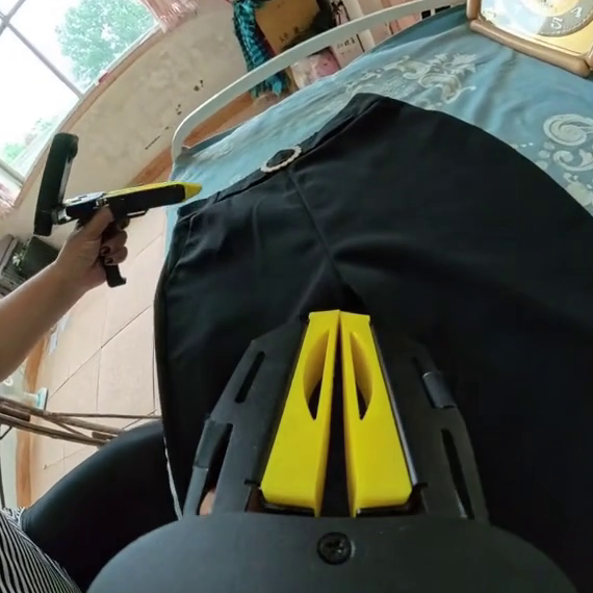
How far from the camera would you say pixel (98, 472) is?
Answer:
34.2 centimeters.
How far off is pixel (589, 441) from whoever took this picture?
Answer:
13.7 centimeters.
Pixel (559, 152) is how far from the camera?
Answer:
26.8 centimeters.
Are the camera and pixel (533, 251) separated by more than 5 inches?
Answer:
Yes.
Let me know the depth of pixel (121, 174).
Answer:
298.8 centimeters.
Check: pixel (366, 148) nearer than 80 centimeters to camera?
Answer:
Yes.
